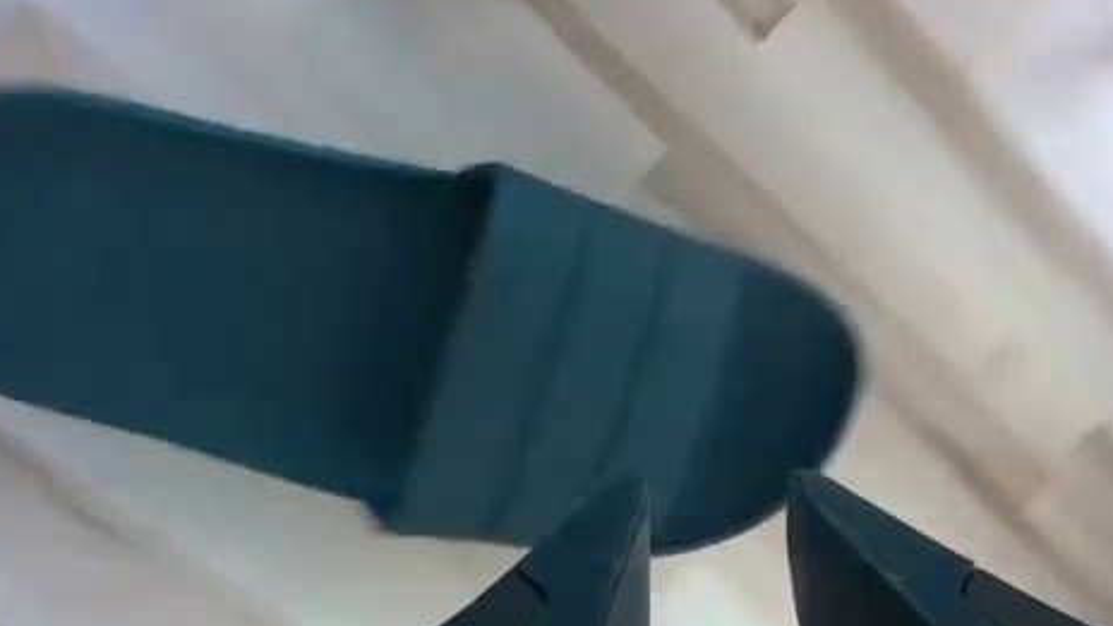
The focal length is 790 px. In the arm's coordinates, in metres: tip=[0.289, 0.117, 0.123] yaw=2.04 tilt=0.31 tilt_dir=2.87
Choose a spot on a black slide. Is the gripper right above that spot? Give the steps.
Black slide: at (435, 339)
Where the gripper would land: (608, 380)
Error right in the picture ≈ -0.048 m
Error up in the picture ≈ 0.013 m
Picture right, in the arm's axes = (cos(yaw), sin(yaw)) = (cos(2.04), sin(2.04)) = (-0.452, 0.892)
Picture up, in the arm's axes = (-sin(yaw), cos(yaw)) = (-0.892, -0.452)
Move = error right × picture right + error up × picture up = -0.048 × (-0.452, 0.892) + 0.013 × (-0.892, -0.452) = (0.010, -0.049) m
New position = tip + move = (0.289, 0.117) + (0.010, -0.049) = (0.299, 0.068) m
Distance to move = √(0.010² + (-0.049)²) = 0.050 m
Lined up (within 0.02 m)? 0.050 ≥ 0.02, so no
